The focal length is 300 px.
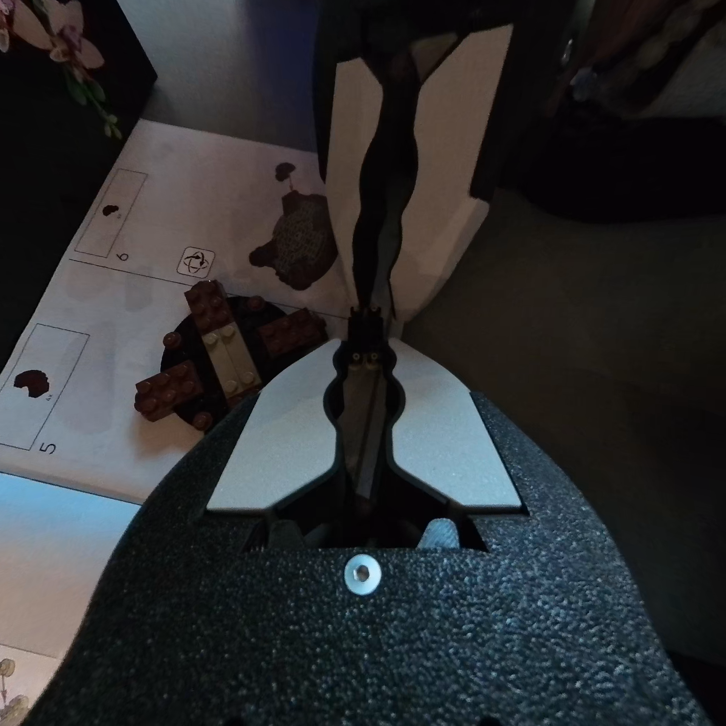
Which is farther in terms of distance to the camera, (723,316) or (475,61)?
(723,316)

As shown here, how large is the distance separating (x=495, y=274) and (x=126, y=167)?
0.696ft

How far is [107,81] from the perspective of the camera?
15.7 centimetres

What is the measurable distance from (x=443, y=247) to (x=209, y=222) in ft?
0.42

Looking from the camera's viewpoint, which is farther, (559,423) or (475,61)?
(559,423)

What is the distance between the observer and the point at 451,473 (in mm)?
70

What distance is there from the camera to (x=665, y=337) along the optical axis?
0.15 m

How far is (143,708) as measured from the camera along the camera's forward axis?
38 mm

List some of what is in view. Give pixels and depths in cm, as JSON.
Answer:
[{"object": "printed instruction sheet", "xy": [157, 243], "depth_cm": 16.0}]

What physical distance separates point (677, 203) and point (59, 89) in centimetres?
30.9

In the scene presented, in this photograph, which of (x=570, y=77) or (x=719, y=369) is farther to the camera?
(x=719, y=369)

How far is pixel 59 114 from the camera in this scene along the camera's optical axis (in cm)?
13.9

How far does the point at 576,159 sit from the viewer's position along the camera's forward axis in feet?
0.53

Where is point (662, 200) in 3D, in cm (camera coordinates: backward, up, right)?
(-16.2, 8.6, 15.9)

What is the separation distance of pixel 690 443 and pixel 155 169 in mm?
306

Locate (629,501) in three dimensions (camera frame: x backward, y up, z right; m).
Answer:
(-0.133, -0.061, 0.117)

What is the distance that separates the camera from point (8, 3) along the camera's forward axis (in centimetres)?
11.5

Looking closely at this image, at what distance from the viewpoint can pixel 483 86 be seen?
0.285 ft
